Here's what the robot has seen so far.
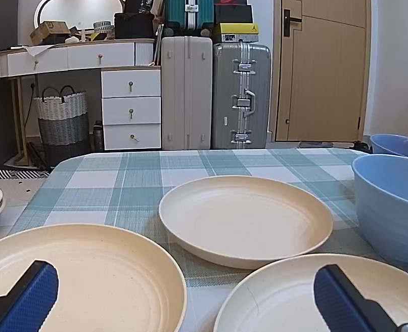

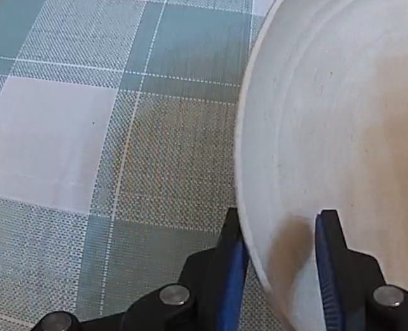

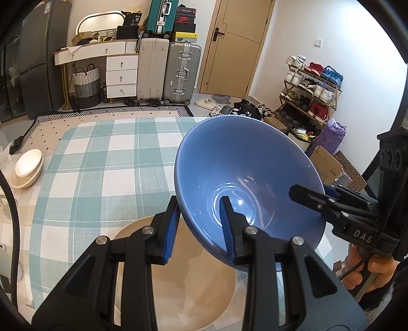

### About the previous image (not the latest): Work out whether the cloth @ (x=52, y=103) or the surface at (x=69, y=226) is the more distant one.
cloth @ (x=52, y=103)

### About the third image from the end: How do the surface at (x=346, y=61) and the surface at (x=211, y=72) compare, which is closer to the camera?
surface at (x=211, y=72)

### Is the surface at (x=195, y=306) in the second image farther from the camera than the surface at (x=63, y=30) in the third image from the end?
Nope.

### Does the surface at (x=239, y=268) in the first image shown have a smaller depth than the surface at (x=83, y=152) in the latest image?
Yep.

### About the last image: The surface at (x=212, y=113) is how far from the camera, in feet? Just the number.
7

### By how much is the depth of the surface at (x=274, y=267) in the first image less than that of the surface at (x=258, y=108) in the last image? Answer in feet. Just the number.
7

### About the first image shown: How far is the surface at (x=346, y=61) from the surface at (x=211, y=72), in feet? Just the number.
5

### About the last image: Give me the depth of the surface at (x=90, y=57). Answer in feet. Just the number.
4

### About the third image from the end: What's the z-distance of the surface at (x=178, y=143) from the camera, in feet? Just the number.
7

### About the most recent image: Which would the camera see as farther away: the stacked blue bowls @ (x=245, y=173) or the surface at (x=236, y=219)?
stacked blue bowls @ (x=245, y=173)

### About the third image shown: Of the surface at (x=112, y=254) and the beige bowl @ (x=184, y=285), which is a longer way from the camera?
beige bowl @ (x=184, y=285)

